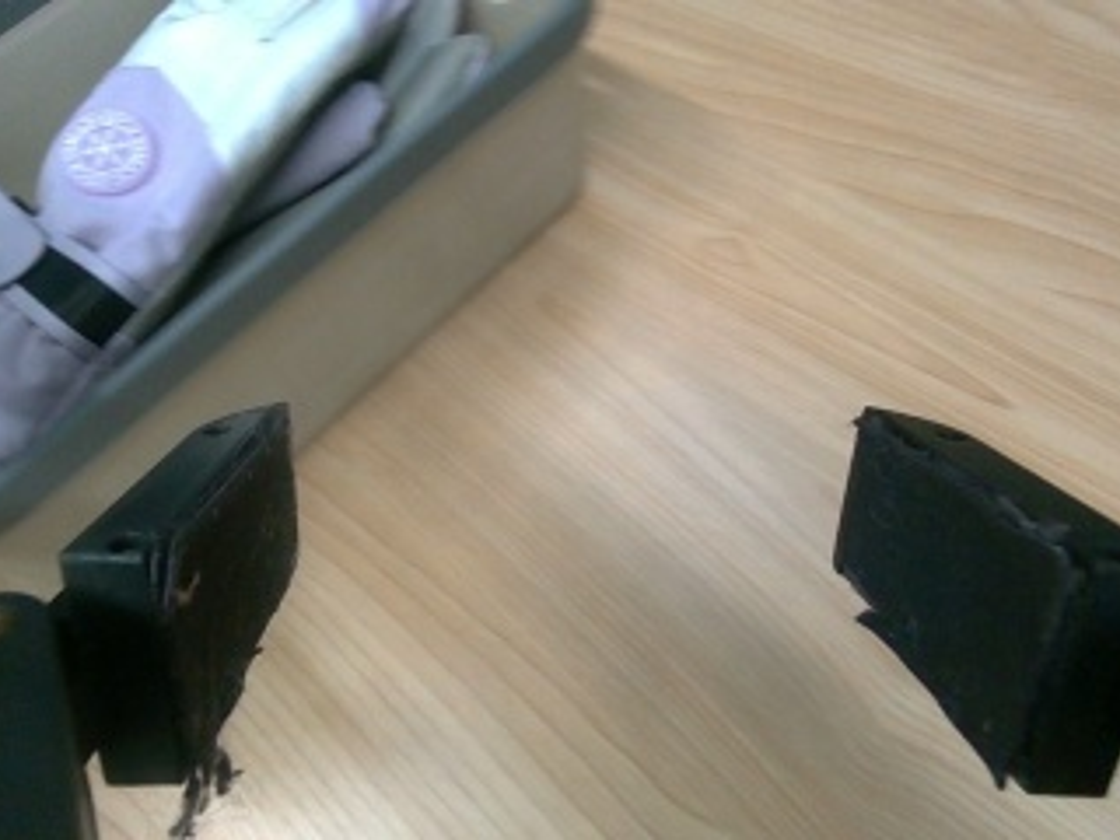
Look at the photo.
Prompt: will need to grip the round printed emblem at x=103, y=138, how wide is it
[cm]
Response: 2.9 cm

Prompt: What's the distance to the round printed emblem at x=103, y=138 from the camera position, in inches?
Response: 9.4 in

